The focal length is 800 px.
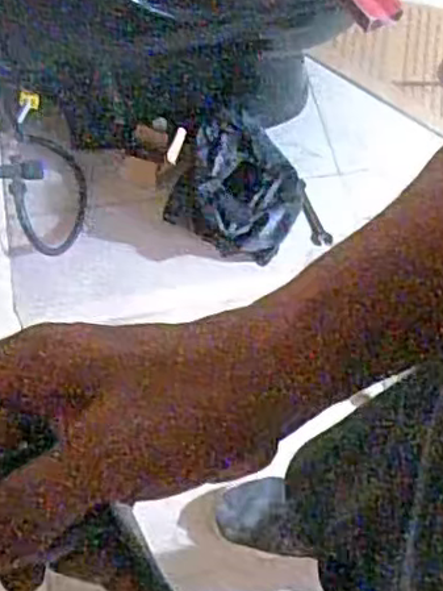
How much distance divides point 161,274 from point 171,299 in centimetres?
5.2

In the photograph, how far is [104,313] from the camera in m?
1.376

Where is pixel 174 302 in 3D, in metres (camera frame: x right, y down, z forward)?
(-0.081, 0.009, 1.387)

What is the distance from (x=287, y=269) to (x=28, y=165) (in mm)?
481

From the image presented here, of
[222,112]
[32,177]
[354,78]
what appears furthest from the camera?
[354,78]

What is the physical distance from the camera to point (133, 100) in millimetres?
1262

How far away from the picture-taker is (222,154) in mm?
1338

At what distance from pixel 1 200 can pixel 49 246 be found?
4.54 inches

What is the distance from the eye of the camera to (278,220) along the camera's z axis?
1.300 m

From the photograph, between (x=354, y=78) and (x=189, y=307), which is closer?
(x=189, y=307)

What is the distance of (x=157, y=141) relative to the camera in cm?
135.2

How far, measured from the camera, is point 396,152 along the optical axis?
1.464 meters

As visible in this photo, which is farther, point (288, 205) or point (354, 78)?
point (354, 78)

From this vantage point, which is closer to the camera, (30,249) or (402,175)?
(30,249)

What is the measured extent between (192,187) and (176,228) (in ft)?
0.302

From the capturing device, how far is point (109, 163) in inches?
51.35

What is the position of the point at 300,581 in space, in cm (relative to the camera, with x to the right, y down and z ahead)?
(12.0, 42.4, 128.1)

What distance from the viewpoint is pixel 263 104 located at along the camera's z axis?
1.401 m

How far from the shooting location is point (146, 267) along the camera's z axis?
4.425 feet

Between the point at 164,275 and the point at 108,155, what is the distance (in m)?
0.223

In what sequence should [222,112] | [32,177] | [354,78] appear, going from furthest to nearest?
[354,78]
[222,112]
[32,177]

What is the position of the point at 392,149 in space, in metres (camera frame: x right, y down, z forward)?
(0.318, -0.271, 1.459)

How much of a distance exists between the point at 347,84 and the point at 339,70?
0.219ft
